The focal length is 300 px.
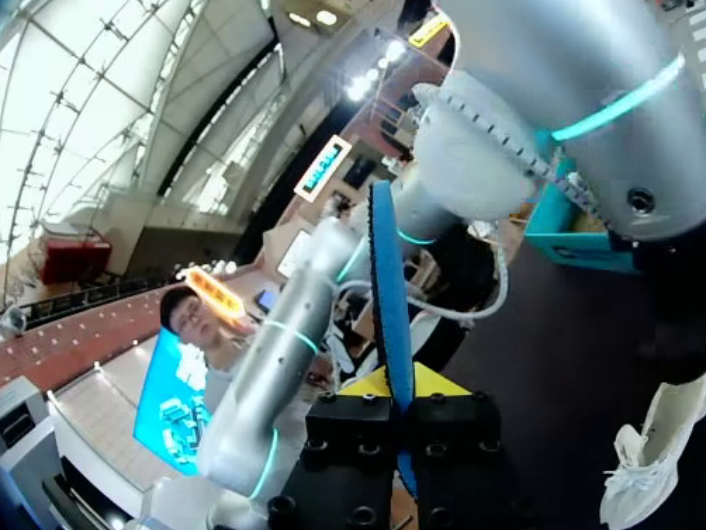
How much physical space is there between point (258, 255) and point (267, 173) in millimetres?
2014

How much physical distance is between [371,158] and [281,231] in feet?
8.801

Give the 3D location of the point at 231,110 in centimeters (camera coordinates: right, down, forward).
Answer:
(-259.4, -303.7, 505.9)

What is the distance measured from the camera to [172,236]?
17.659 ft

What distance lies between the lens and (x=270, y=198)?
7.134 m

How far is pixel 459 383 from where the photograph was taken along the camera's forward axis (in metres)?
0.814

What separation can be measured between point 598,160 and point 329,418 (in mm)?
151

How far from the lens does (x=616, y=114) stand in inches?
2.73

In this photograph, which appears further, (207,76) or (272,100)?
(272,100)

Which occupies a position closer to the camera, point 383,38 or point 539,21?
point 539,21

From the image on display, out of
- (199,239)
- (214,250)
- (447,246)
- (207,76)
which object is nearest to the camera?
(447,246)

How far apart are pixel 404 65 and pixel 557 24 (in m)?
6.528

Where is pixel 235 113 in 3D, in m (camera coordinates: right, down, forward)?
(-2.552, -3.045, 5.209)

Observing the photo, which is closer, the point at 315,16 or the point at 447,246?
the point at 447,246

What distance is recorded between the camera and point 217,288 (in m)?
5.133

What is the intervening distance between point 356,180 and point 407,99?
214.8 cm

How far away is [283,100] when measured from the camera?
5818 millimetres

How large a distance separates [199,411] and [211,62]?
5.205 m

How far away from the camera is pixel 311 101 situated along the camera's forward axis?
231.64 inches

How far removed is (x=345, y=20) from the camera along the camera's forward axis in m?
4.595

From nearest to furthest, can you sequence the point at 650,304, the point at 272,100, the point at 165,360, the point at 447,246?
1. the point at 650,304
2. the point at 165,360
3. the point at 447,246
4. the point at 272,100

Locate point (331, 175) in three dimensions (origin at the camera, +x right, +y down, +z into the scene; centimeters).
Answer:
(-54.4, -206.2, 662.4)

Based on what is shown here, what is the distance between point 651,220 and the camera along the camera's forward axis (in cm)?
8.6
